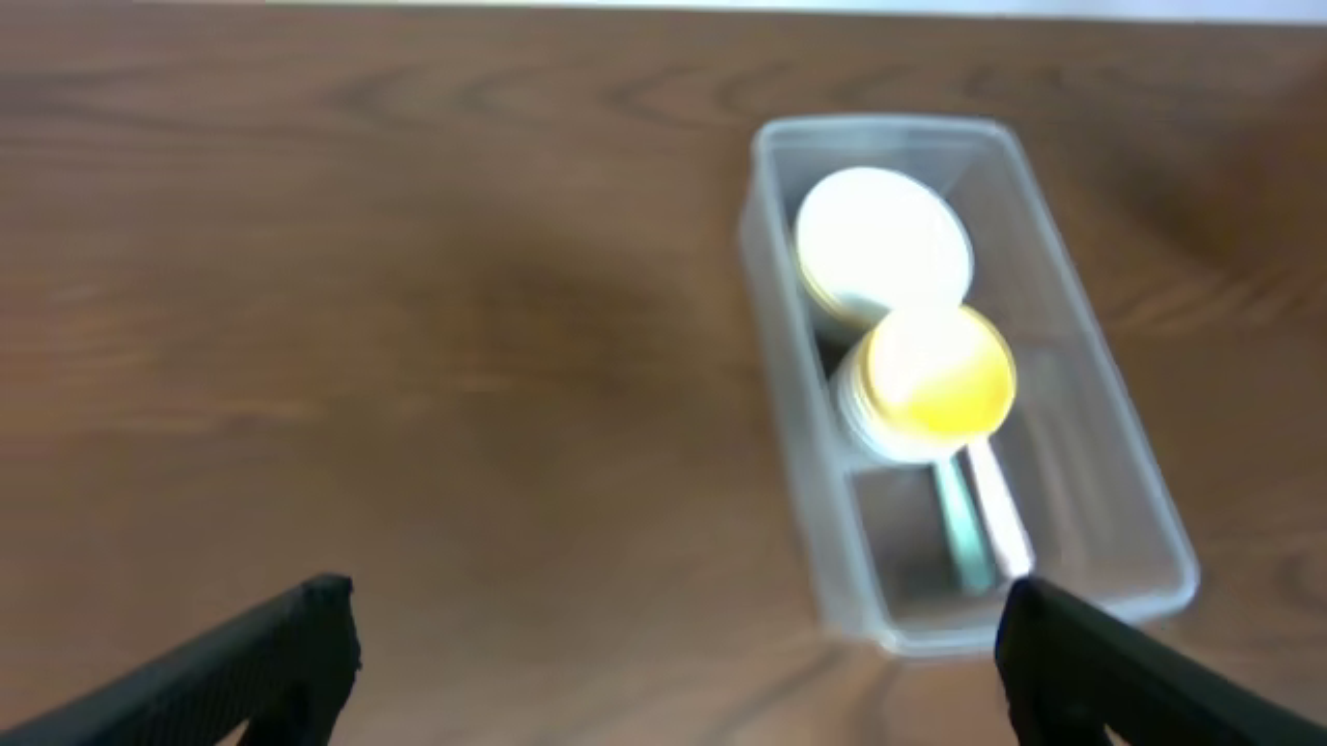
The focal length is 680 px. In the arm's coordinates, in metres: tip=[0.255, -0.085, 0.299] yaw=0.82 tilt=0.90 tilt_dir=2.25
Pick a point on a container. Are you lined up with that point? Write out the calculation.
Container: pixel (1070, 448)
Spot straight below the gripper: (572, 668)
Gap right in the image ≈ 0.299 m
Gap up in the image ≈ 0.126 m
Image right, in the arm's axes = (cos(yaw), sin(yaw)) = (cos(0.82), sin(0.82)) = (0.682, 0.731)
Image up, in the arm's axes = (-sin(yaw), cos(yaw)) = (-0.731, 0.682)
Move = gap right · image right + gap up · image up = 0.299 · (0.682, 0.731) + 0.126 · (-0.731, 0.682) = (0.112, 0.305) m
New position = tip + move = (0.255, -0.085) + (0.112, 0.305) = (0.367, 0.220) m
Length of the move = √(0.112² + 0.305²) = 0.325 m
Lined up (within 0.02 m)? 0.325 ≥ 0.02, so no
